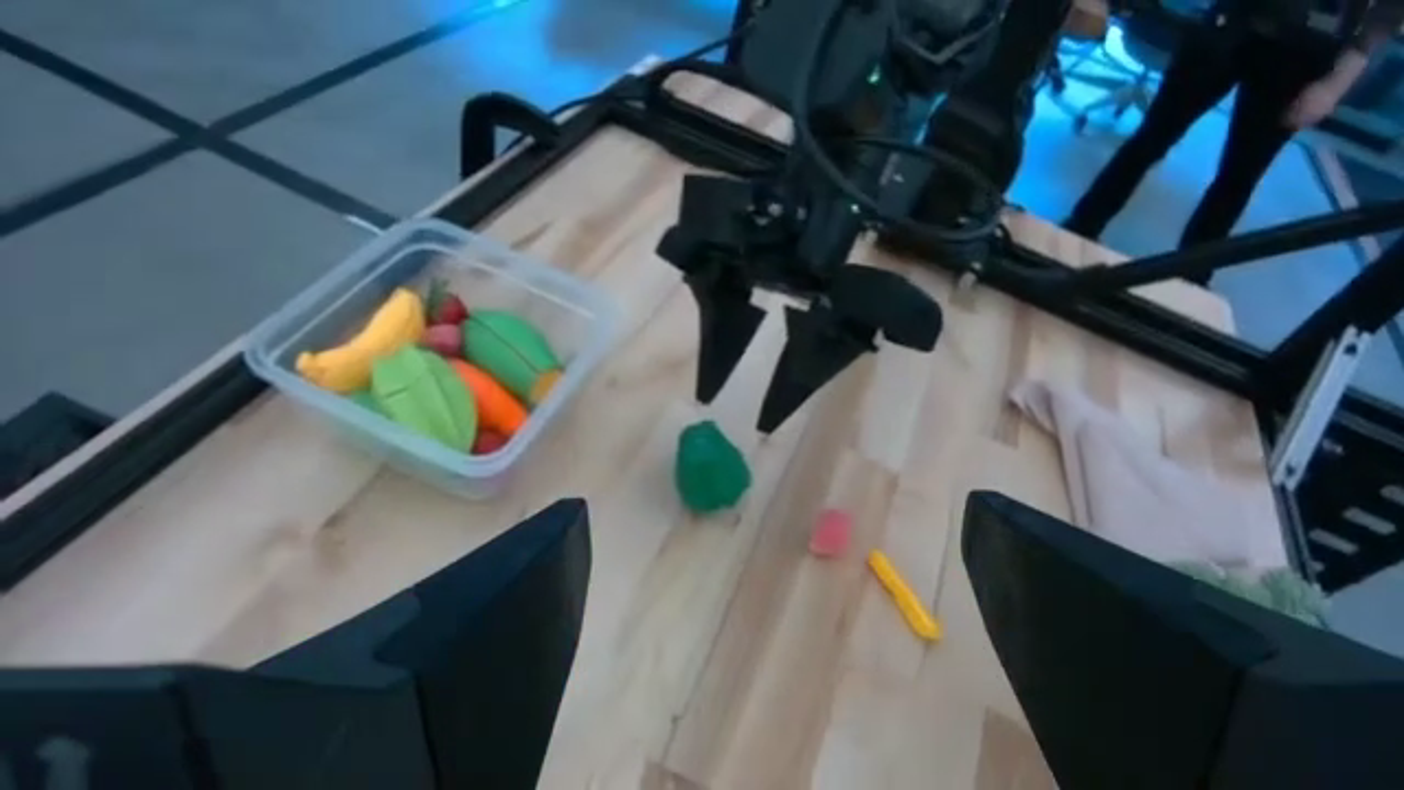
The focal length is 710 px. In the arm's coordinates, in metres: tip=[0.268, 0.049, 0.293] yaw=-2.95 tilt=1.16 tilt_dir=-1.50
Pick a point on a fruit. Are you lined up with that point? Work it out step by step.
Fruit: pixel (422, 393)
Where the gripper would land if it went straight down: below the image
Gap right in the image ≈ -0.117 m
Gap up in the image ≈ 0.224 m
Image right, in the arm's axes = (cos(yaw), sin(yaw)) = (cos(-2.95), sin(-2.95)) = (-0.982, -0.190)
Image up, in the arm's axes = (-sin(yaw), cos(yaw)) = (0.190, -0.982)
Move = gap right × image right + gap up × image up = -0.117 × (-0.982, -0.190) + 0.224 × (0.190, -0.982) = (0.157, -0.198) m
Target = tip + move = (0.268, 0.049) + (0.157, -0.198) = (0.425, -0.149) m
Distance to move = √(0.157² + (-0.198)²) = 0.253 m
Lined up (within 0.02 m)? 0.253 ≥ 0.02, so no
